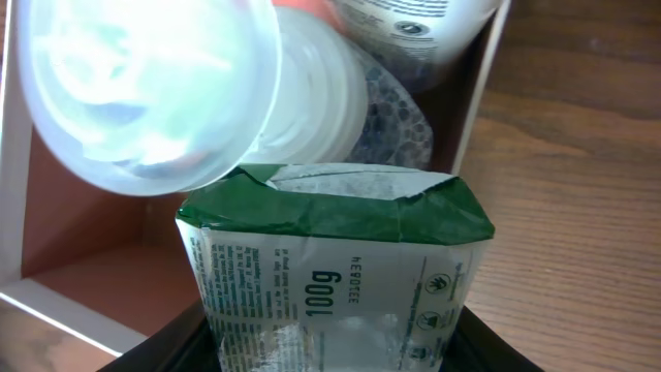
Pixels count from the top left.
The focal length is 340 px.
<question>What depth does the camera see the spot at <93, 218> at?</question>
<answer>~7.7 in</answer>
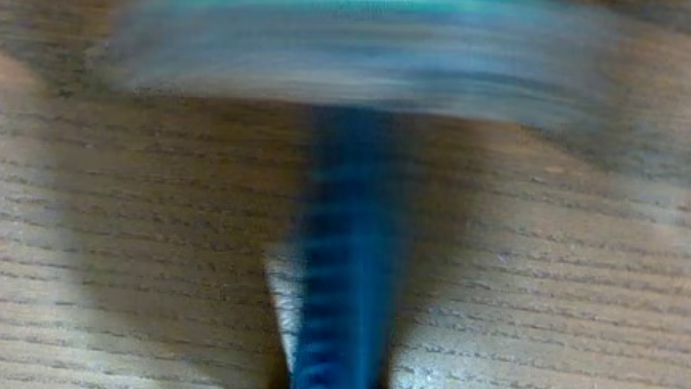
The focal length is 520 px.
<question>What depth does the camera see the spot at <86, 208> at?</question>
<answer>~3.0 in</answer>
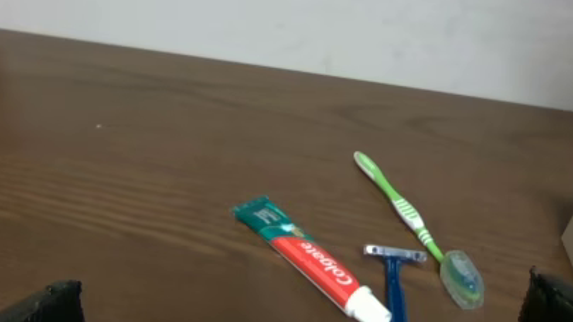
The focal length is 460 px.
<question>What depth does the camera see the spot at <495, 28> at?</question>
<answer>~21.8 in</answer>
